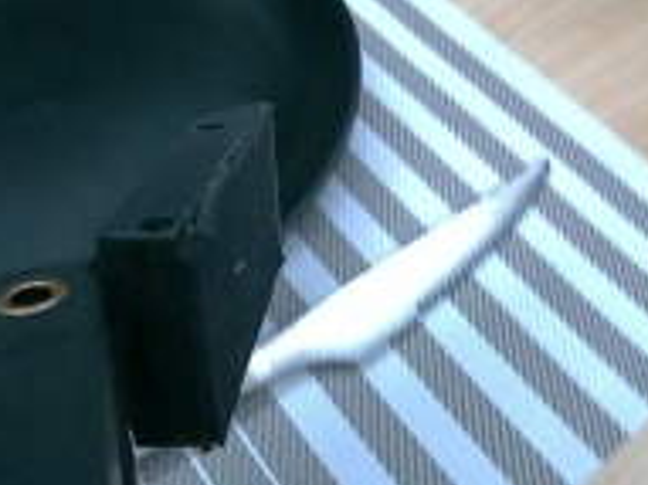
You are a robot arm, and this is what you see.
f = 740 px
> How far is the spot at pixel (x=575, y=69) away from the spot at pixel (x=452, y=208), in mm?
89
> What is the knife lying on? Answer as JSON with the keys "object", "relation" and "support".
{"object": "knife", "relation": "on", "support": "striped mat"}
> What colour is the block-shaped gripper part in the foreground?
Black
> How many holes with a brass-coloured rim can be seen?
One
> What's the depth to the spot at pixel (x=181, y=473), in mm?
197
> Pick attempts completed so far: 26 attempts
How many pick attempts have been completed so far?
26 attempts
